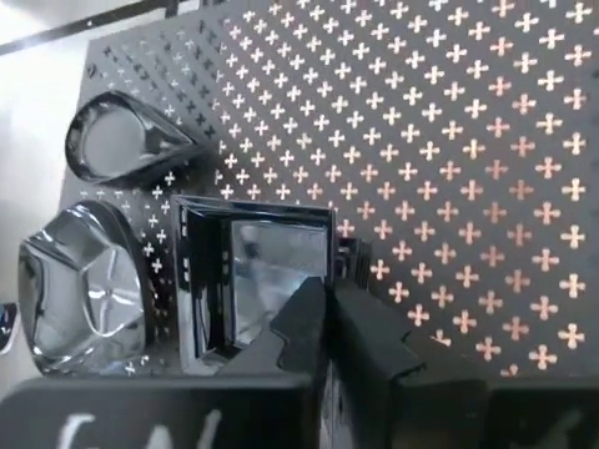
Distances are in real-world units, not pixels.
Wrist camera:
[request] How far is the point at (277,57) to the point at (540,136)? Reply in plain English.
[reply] It's about 11.8 cm.
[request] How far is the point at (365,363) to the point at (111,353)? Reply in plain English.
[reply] It's about 15.3 cm.
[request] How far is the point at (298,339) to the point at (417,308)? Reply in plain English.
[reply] It's about 8.8 cm.
